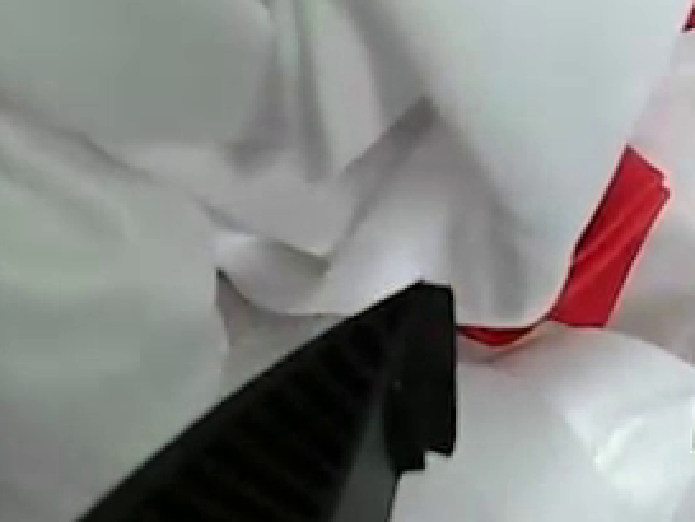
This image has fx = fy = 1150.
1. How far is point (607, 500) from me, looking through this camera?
roughly 15.5 cm
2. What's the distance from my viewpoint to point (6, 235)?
roughly 12.1 cm
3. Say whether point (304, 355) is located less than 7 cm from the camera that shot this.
no
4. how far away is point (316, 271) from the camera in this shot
roughly 13.9 cm
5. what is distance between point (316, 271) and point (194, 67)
roughly 3.8 cm
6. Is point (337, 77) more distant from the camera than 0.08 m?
yes
